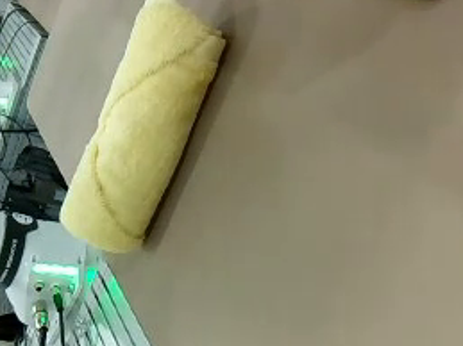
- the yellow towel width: 0.08 metres
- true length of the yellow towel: 0.22 metres
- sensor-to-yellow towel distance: 0.52 metres
